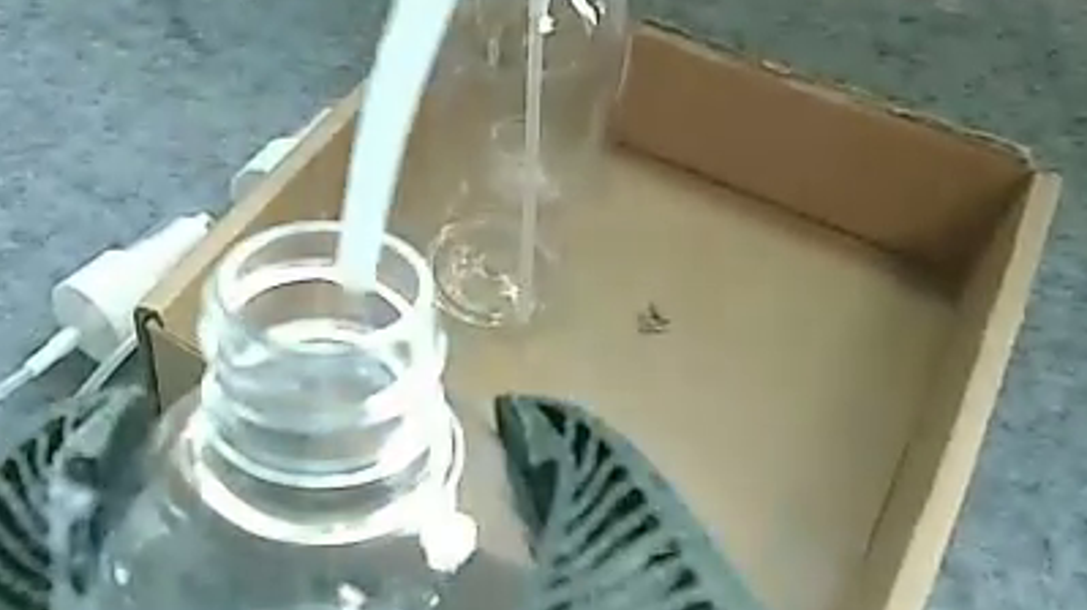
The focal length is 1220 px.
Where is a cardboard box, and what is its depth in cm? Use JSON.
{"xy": [802, 270], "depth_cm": 31.6}
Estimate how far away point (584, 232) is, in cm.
32.5
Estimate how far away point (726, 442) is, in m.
0.28
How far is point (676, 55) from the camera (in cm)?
32.5
